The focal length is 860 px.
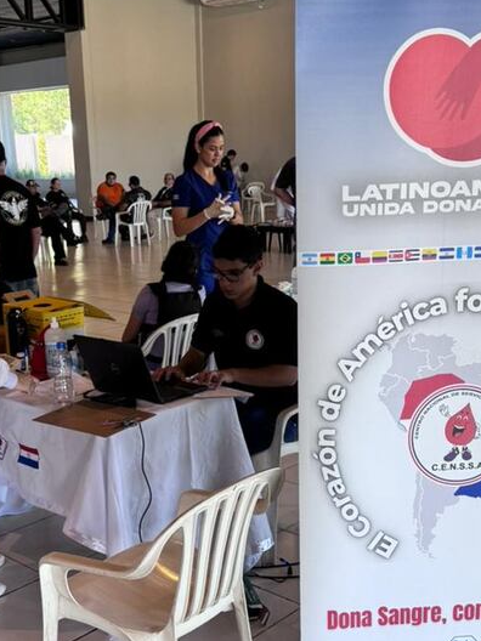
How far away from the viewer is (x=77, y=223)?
16.0 metres

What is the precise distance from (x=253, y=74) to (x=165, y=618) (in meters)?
14.3

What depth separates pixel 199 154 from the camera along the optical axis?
4.14 m

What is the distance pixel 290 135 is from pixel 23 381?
12.6 metres

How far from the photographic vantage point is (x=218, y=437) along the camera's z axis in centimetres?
273

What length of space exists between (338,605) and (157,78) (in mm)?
13977

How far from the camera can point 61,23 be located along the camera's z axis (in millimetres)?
13536

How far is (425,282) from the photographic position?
6.13 feet

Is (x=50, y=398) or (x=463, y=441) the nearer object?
(x=463, y=441)

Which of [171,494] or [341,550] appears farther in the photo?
[171,494]

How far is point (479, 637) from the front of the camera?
201 centimetres

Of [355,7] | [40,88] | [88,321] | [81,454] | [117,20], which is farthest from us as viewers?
[40,88]

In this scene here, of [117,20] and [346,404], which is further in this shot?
[117,20]

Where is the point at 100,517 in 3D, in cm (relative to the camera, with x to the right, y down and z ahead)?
(-40, 57, 242)

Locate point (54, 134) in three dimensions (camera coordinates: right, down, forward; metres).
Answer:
(-4.66, -4.63, 21.81)

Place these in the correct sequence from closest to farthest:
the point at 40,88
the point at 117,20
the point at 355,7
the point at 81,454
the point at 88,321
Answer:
the point at 355,7, the point at 81,454, the point at 88,321, the point at 117,20, the point at 40,88

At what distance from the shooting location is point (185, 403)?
2655mm

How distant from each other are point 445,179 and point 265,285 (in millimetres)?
1208

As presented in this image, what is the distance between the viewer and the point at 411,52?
1788 millimetres

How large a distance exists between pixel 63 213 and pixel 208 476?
11221mm

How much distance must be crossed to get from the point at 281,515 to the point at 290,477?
0.56 meters

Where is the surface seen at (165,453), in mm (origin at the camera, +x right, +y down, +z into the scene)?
(-226, 403, 2576)

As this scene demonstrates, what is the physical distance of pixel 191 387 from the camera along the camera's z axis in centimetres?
281
